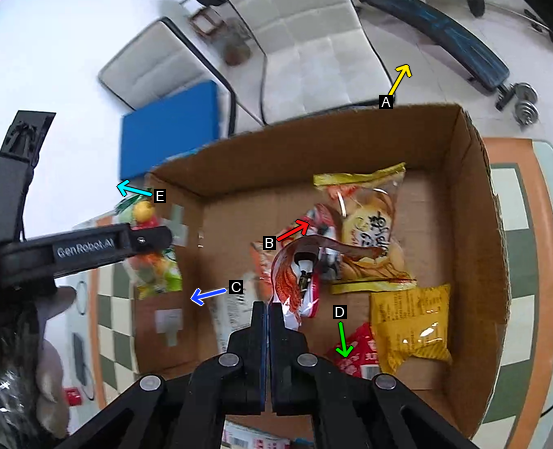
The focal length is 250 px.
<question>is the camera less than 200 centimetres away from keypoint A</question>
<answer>Yes.</answer>
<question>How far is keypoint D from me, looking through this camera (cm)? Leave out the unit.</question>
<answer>22.1</answer>
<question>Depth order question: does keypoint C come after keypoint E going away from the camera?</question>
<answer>No.</answer>
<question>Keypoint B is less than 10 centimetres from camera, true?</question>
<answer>No.</answer>
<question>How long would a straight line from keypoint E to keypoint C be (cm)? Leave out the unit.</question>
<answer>82.0</answer>
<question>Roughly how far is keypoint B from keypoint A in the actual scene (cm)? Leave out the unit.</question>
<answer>146.9</answer>
